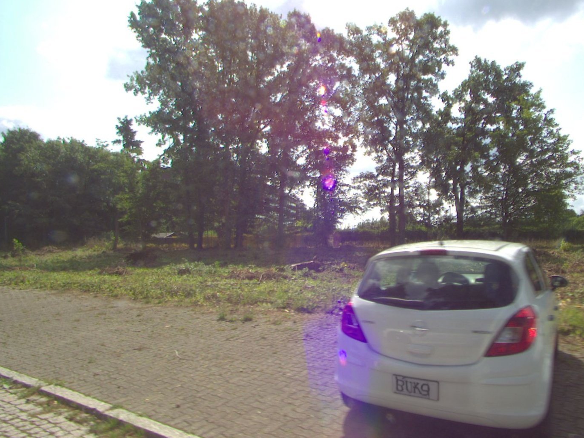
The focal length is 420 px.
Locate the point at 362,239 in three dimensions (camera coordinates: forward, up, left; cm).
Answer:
(5249, -255, -893)

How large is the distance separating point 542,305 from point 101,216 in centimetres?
7611

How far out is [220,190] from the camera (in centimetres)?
4933

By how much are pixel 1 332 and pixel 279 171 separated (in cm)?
4640

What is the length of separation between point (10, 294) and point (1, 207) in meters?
71.6

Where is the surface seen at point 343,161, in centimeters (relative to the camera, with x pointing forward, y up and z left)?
(4802, 638, -596)

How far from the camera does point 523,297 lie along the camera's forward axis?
2.80 meters

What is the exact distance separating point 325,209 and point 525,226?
19595mm

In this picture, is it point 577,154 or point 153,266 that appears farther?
point 577,154

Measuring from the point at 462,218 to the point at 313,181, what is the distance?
64.9ft

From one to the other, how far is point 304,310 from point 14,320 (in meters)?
5.77

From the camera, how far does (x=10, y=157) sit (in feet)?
237

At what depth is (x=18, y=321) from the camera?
8.74m

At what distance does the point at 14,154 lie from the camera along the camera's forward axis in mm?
72293

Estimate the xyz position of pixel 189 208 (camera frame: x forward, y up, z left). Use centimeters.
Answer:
(4921, 106, 1155)

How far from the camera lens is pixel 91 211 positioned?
6617cm

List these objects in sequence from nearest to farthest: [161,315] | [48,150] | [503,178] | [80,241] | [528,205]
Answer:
[161,315], [528,205], [503,178], [80,241], [48,150]

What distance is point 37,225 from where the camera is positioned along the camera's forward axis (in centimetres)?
6677

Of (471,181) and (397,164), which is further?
(471,181)

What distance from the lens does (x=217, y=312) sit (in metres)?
8.94

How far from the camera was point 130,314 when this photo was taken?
903 cm

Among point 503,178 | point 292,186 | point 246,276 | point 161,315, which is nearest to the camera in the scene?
point 161,315

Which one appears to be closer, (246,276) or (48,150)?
(246,276)
